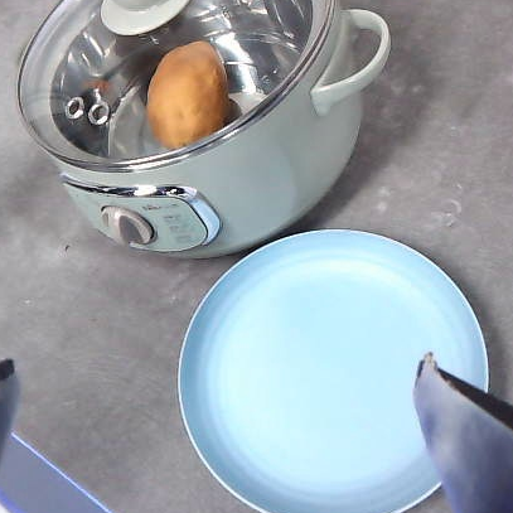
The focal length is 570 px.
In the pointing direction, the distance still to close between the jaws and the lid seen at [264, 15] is 38.9 centimeters.
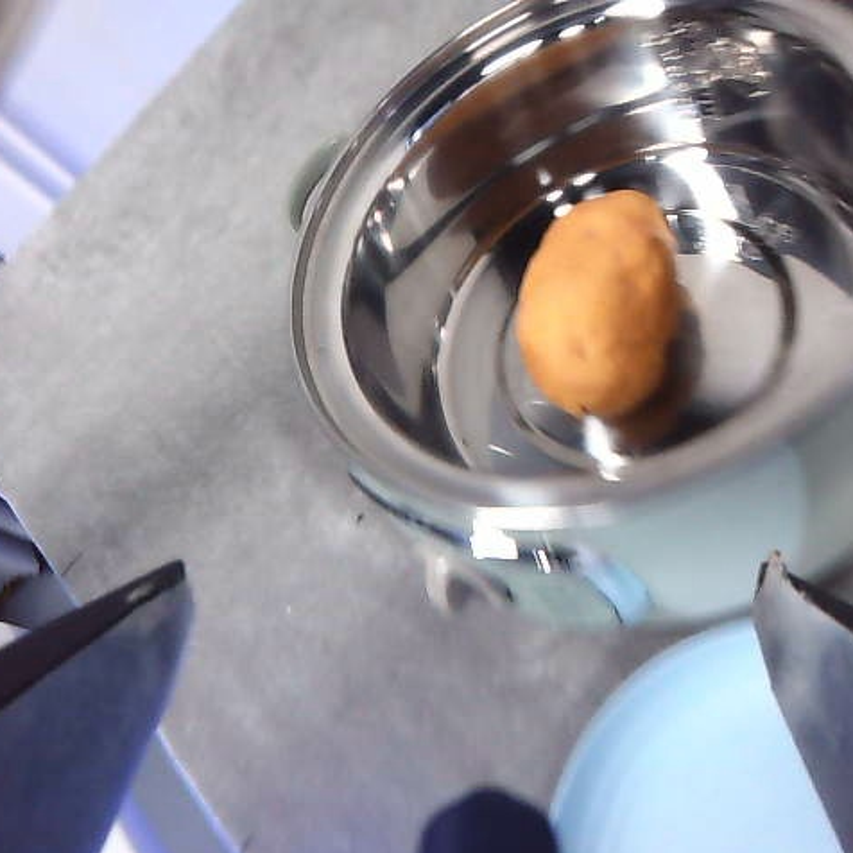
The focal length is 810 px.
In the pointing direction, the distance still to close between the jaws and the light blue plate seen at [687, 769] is 12.7 centimeters.
